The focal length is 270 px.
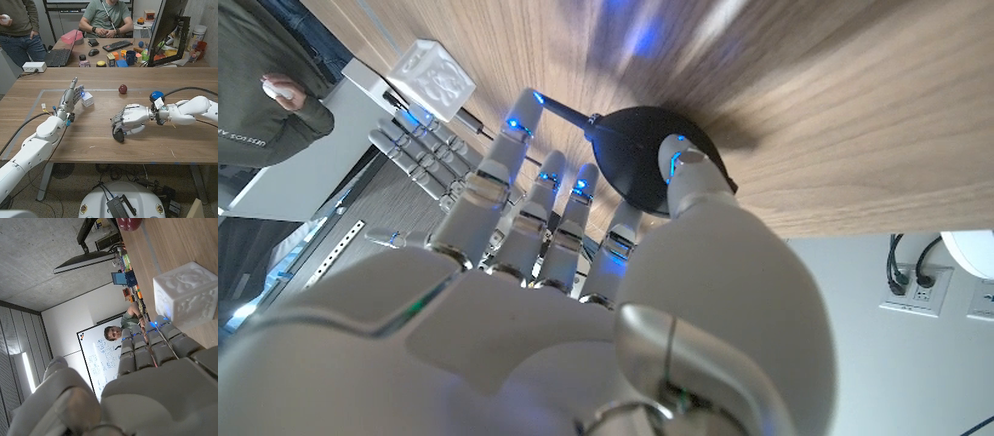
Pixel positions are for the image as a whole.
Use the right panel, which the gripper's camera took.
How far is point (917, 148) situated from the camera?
0.102 m

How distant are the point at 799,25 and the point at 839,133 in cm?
5.0

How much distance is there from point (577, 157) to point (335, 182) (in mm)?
2270

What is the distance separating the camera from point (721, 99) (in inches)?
5.32

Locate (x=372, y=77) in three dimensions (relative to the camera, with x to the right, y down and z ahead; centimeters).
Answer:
(-53.7, -31.9, 63.2)

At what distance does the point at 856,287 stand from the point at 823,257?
175mm

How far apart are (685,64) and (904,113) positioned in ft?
0.270

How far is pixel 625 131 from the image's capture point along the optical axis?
0.452 feet

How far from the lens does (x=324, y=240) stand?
179.6 cm

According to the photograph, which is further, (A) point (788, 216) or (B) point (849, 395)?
(B) point (849, 395)

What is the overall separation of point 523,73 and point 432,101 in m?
0.128

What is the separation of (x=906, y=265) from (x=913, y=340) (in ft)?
0.721

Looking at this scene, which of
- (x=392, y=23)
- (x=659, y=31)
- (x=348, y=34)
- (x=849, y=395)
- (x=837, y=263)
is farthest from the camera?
(x=837, y=263)

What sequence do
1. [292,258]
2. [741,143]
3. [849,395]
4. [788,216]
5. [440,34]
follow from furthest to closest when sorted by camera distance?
[292,258], [849,395], [440,34], [788,216], [741,143]

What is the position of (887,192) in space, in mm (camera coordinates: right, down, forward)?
(135, -14, 126)

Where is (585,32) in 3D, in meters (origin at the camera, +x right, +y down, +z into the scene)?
(-0.008, -0.098, 0.147)

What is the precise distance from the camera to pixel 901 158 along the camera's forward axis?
0.358ft

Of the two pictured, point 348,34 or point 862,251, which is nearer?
point 348,34

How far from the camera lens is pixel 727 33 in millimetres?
105

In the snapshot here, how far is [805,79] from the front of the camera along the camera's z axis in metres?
0.104

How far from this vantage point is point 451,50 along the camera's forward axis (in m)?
0.269

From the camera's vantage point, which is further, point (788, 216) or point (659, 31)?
point (788, 216)

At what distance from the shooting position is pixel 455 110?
12.05 inches
